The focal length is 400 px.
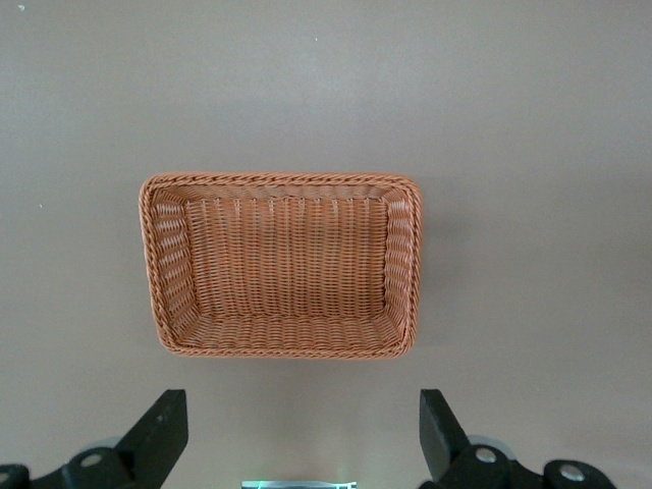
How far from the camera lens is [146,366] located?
598 mm

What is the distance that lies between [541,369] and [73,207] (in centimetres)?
71.4

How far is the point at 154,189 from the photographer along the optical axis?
46.7 cm

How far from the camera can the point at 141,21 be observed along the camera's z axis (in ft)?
1.572

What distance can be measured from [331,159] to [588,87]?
334 millimetres

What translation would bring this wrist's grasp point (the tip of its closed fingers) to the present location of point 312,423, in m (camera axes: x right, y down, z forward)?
(-0.016, 0.212, 0.455)

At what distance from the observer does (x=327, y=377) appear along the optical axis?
598 mm

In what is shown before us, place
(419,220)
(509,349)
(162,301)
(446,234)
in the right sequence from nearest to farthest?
(419,220) → (162,301) → (446,234) → (509,349)

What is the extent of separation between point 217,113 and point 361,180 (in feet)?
0.680

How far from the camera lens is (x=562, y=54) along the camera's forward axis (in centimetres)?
48.1

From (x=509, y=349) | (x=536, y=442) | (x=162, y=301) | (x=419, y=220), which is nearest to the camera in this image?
(x=419, y=220)

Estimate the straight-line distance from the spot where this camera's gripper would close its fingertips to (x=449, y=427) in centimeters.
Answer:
6.6

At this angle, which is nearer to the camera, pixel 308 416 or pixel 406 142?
pixel 406 142

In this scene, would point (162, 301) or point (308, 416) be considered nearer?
point (162, 301)

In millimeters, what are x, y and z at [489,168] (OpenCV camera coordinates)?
(211, -106, 517)

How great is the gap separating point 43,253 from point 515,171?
662mm

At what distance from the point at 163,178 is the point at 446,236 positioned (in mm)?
371

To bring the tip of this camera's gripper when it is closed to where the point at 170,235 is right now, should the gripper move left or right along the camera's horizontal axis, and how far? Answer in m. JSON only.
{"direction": "left", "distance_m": 0.196}

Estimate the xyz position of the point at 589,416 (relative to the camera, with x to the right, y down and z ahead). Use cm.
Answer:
(40.5, 26.0, 60.9)

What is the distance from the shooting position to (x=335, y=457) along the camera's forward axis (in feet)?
2.082

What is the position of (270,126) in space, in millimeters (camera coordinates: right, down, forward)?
(-76, -157, 508)

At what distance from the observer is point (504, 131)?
1.658 feet

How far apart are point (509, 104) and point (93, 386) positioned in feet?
2.379

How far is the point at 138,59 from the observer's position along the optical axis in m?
0.490

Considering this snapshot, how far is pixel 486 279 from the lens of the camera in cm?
55.6

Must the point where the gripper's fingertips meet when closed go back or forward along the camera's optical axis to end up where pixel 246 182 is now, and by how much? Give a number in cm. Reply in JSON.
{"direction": "forward", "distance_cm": 30.4}

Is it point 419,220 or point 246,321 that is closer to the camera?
point 419,220
